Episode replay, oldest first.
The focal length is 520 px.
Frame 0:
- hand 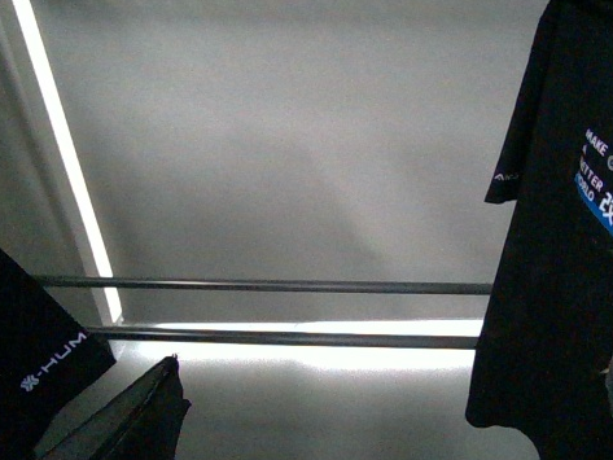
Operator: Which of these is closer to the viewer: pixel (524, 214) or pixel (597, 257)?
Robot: pixel (597, 257)
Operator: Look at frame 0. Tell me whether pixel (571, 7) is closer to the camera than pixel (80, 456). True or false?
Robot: false
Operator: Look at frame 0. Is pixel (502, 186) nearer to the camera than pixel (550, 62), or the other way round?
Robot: pixel (550, 62)
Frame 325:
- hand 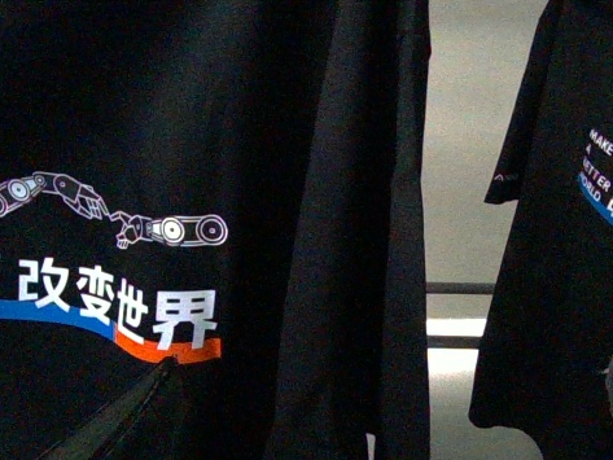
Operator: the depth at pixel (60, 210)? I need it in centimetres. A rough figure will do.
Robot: 30
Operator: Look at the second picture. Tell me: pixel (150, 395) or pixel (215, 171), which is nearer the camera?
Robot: pixel (150, 395)
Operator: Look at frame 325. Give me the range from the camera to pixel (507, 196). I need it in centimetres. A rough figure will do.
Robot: 79
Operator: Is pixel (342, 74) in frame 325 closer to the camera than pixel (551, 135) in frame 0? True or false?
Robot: true
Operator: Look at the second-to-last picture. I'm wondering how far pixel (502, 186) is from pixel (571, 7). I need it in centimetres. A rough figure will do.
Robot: 25
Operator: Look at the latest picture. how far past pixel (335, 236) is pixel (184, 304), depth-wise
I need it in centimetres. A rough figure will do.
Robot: 6
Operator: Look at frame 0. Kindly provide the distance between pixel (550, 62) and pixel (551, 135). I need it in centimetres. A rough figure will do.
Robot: 9
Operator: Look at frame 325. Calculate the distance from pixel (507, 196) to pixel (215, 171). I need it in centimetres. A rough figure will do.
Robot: 64
